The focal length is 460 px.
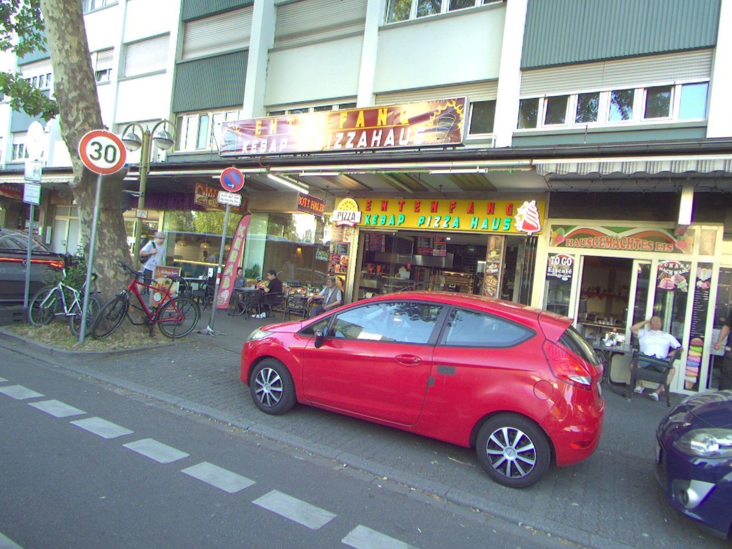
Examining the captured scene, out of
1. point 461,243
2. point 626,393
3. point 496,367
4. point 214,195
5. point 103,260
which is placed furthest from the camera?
point 461,243

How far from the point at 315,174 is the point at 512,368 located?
6.63 metres

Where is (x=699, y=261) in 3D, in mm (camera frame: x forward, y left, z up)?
(7901, -5705, 215)

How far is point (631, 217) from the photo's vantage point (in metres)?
8.41

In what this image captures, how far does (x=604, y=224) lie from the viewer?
864 centimetres

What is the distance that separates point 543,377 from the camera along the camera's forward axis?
367cm

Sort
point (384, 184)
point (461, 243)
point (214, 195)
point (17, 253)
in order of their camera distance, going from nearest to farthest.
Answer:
point (17, 253) → point (384, 184) → point (214, 195) → point (461, 243)

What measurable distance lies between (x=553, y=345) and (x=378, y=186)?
291 inches

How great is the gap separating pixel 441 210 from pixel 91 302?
6.89m

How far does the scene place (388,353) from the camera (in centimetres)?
422

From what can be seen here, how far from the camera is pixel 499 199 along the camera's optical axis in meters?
9.63

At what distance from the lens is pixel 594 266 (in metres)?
12.8

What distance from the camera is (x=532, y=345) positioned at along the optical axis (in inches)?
151

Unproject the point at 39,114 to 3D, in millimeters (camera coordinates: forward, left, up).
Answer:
(7393, 5182, 2440)

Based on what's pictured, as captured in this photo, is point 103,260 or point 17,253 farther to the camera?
point 17,253

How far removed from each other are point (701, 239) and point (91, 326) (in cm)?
1004

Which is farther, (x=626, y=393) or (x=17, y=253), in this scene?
(x=17, y=253)

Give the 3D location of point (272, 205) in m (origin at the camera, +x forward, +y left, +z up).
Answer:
(12.74, 2.59, 1.83)

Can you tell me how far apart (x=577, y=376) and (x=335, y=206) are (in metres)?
8.75

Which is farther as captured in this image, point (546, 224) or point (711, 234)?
point (546, 224)

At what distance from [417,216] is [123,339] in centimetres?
638

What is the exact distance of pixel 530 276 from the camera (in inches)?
370

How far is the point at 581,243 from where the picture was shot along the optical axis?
8.83m
